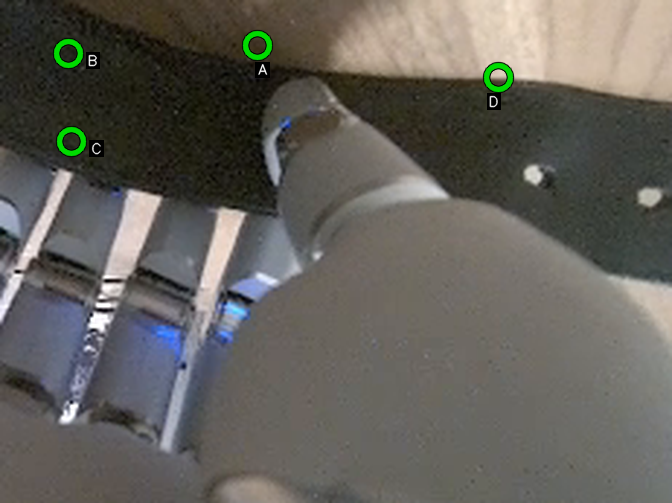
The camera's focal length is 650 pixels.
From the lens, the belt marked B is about 13 cm away.
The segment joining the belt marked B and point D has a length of 9 cm.
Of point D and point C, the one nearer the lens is point C.
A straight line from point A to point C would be 5 cm long.
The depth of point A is 15 cm.
